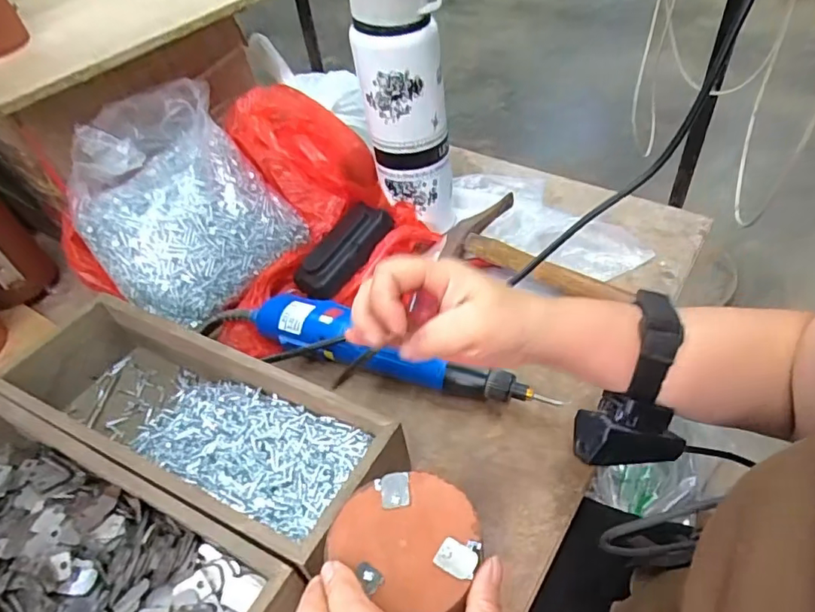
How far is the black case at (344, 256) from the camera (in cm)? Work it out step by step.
Edges: (382, 209), (304, 294)
Physical span across the line of sight ≈ 11.2 cm
Apparent span = √((382 − 304)² + (294 − 209)²) = 115 px
Focal length ≈ 550 px
Distance from the camera = focal length × physical span / apparent span = 550 × 11.2 / 115 = 53.6 cm
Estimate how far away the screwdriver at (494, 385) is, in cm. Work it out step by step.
Edges: (249, 317), (559, 401)
Physical span across the line of sight ≈ 27.2 cm
Apparent span = √((559 − 249)² + (401 − 317)²) = 321 px
Distance from the camera = focal length × physical span / apparent span = 550 × 27.2 / 321 = 46.6 cm
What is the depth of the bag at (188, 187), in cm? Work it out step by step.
Edges: (105, 108), (239, 295)
Physical span across the line of sight ≈ 20.3 cm
Apparent span = √((239 − 105)² + (295 − 108)²) = 230 px
Distance from the camera = focal length × physical span / apparent span = 550 × 20.3 / 230 = 48.5 cm
